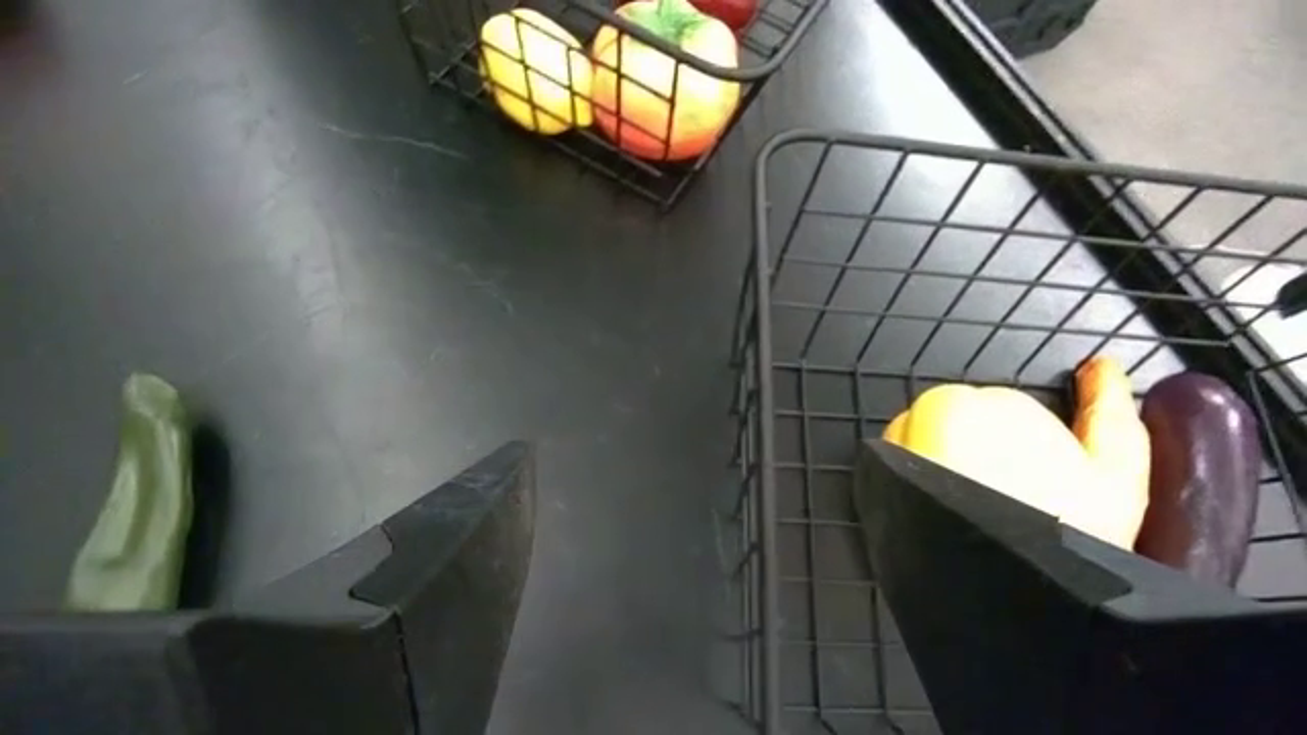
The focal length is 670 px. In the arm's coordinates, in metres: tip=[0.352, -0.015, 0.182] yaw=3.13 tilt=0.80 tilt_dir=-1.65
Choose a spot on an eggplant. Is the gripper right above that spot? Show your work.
Eggplant: pixel (1195, 415)
Going straight down, the gripper lands at: (644, 602)
Offset right in the picture ~ 0.246 m
Offset up in the picture ~ 0.077 m
Picture right, in the arm's axes = (cos(yaw), sin(yaw)) = (cos(3.13), sin(3.13)) = (-1.000, 0.012)
Picture up, in the arm's axes = (-sin(yaw), cos(yaw)) = (-0.012, -1.000)
Move = offset right * picture right + offset up * picture up = 0.246 * (-1.000, 0.012) + 0.077 * (-0.012, -1.000) = (-0.247, -0.074) m
Goal = tip + move = (0.352, -0.015) + (-0.247, -0.074) = (0.105, -0.089) m
Distance to move = sqrt((-0.247)**2 + (-0.074)**2) = 0.258 m
Lined up (within 0.02 m)? 0.258 >= 0.02, so no
